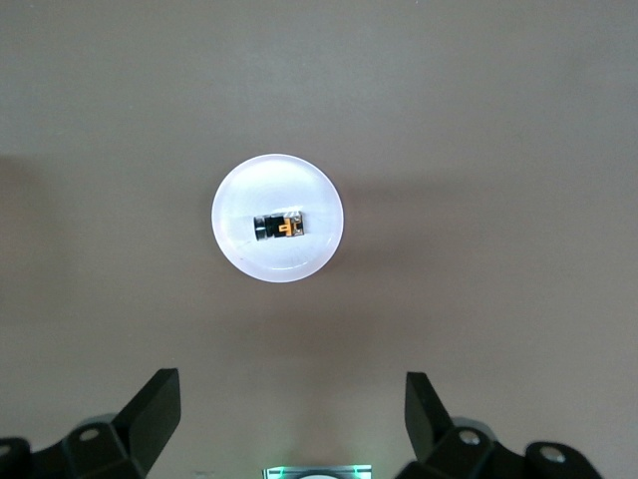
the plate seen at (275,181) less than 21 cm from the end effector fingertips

No

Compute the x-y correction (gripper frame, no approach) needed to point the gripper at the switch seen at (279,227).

4.2 cm to the left / 3.6 cm up

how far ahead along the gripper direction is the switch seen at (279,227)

Approximately 36.9 cm

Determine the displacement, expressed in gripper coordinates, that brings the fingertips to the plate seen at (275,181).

4.9 cm to the left / 9.9 cm up / 39.2 cm forward

